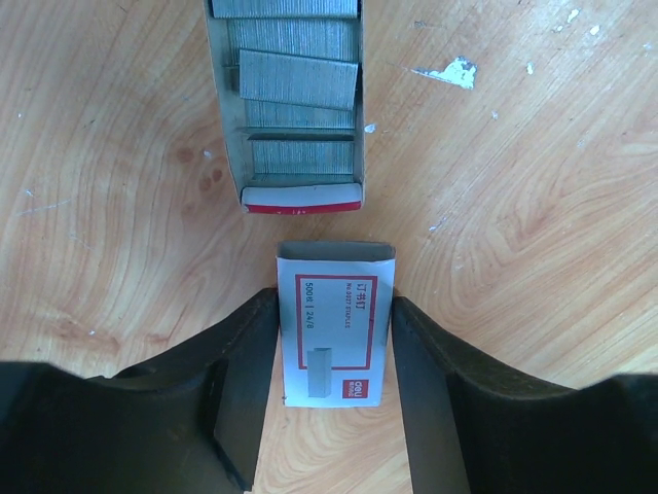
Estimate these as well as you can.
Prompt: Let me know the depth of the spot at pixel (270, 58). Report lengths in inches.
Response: Depth: 4.1 in.

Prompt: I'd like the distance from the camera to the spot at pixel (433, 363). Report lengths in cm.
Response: 8.3 cm, roughly.

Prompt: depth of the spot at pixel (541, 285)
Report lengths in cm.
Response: The spot at pixel (541, 285) sits about 14.7 cm away.

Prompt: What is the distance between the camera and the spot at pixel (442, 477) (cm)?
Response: Roughly 7.5 cm.

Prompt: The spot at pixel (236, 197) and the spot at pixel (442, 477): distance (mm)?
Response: It's about 98 mm.

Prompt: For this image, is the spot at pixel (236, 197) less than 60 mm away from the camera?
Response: no

